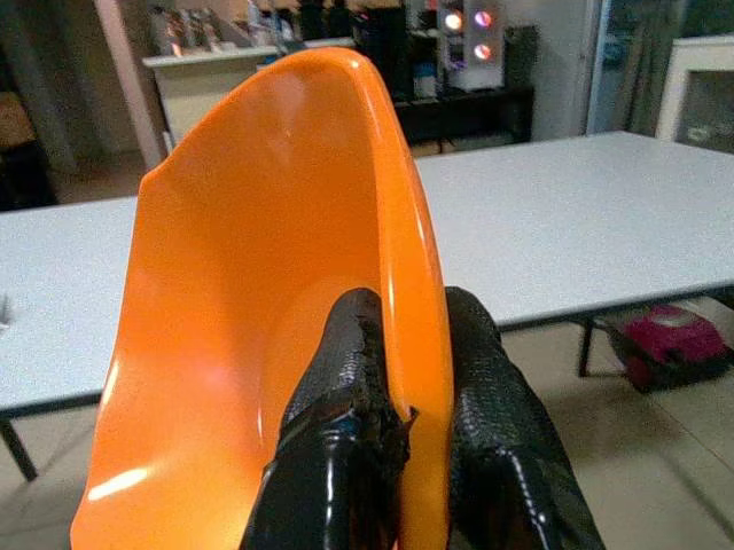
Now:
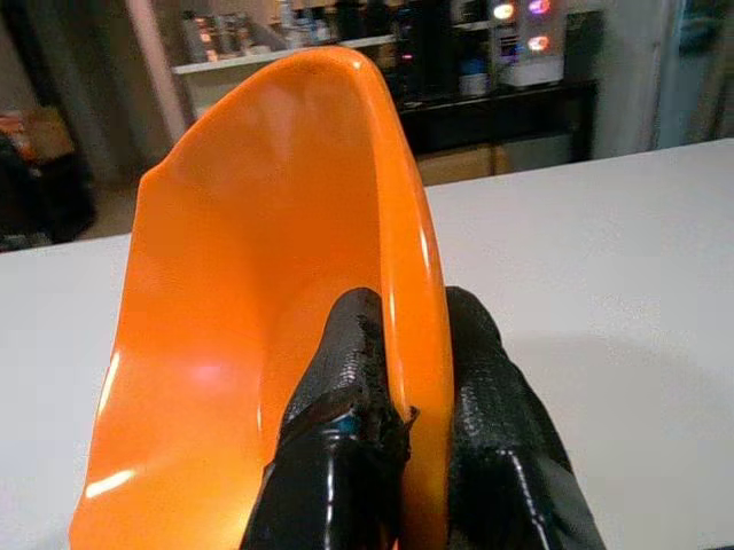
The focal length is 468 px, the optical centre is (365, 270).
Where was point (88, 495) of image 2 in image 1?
moved
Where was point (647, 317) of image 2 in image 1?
[514, 236]
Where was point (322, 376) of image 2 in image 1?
on the gripper
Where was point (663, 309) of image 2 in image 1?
[525, 232]
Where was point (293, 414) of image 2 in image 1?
on the gripper
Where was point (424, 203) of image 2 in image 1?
on the gripper
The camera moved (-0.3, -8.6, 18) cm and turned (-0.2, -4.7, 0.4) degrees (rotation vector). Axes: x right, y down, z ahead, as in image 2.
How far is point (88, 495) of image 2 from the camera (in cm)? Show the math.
Same point in image 1: it moved, so can't triangulate
Estimated depth ~ 19.1 cm
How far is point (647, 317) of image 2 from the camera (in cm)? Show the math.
Same point in image 1: (514, 236)
Lens distortion: small
Corrected for the turn = (514, 236) rotated by (0.2, 4.7, -0.4) degrees = (557, 232)
Shift in x = 557 - 647 = -90 px
Pixels from centre = 557 - 365 = 192 px
Depth = (focal length * move right - pixels from centre * move ahead) / shift = (468 * (-0.3) - 192 * 18) / (-90) = (-140.4 - 3456) / (-90) = -3596.4 / (-90) = 40.0 cm
